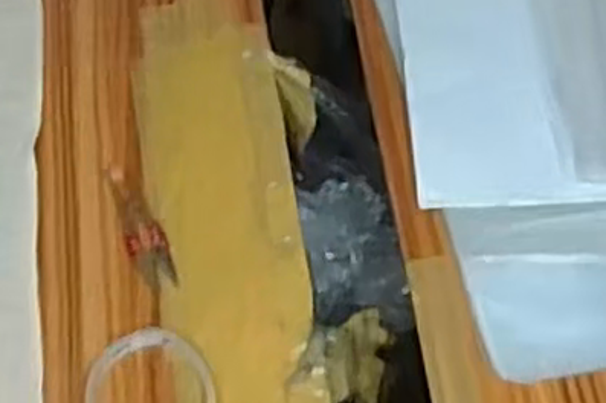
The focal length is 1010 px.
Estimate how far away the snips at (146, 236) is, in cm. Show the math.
Opposite edges: (116, 169), (158, 287)
True size ~ 8.6 cm
Size in pixels = sqrt((158 - 116)**2 + (287 - 169)**2) = 125 px
Distance = focal length * true size / size in pixels = 1010 * 8.6 / 125 = 69.5 cm
